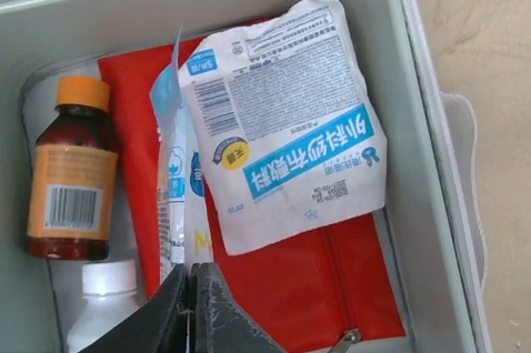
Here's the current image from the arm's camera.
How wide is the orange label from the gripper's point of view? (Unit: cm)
4.1
